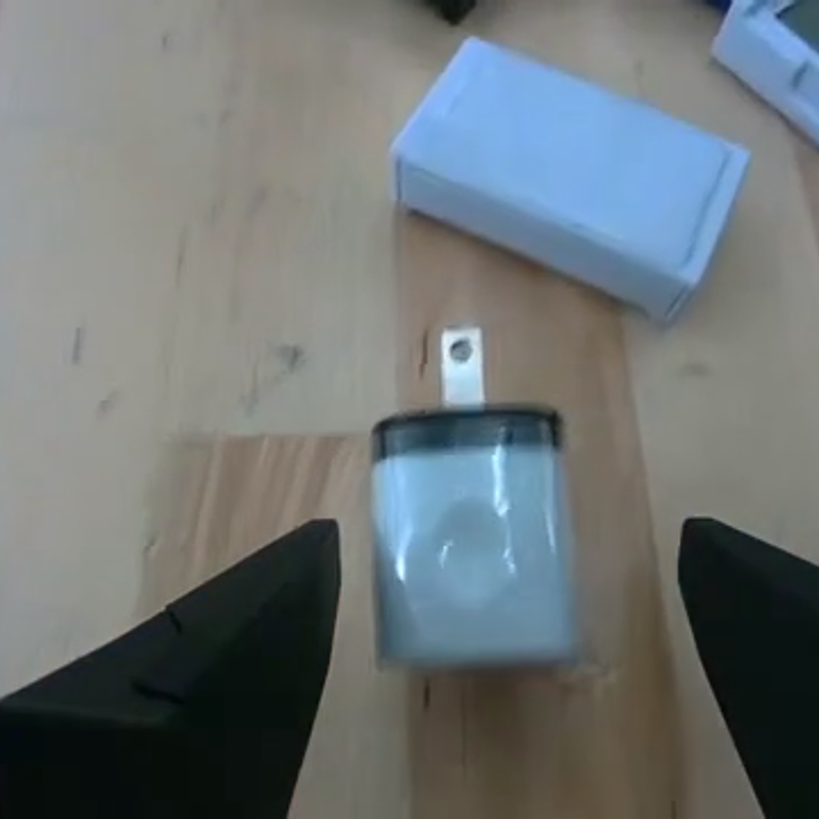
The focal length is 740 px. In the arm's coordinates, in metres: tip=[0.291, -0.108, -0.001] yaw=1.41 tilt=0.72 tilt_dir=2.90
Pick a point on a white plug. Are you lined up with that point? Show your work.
White plug: pixel (472, 540)
Spot straight below the gripper: (518, 545)
Offset right in the image ≈ -0.008 m
Offset up in the image ≈ -0.002 m
Image right, in the arm's axes = (cos(yaw), sin(yaw)) = (cos(1.41), sin(1.41)) = (0.160, 0.987)
Image up, in the arm's axes = (-sin(yaw), cos(yaw)) = (-0.987, 0.160)
Move = offset right × image right + offset up × image up = -0.008 × (0.160, 0.987) + (-0.002) × (-0.987, 0.160) = (0.001, -0.008) m
New position = tip + move = (0.291, -0.108) + (0.001, -0.008) = (0.292, -0.116) m
Distance to move = √(0.001² + (-0.008)²) = 0.008 m
Lined up (within 0.02 m)? 0.008 < 0.02, so yes
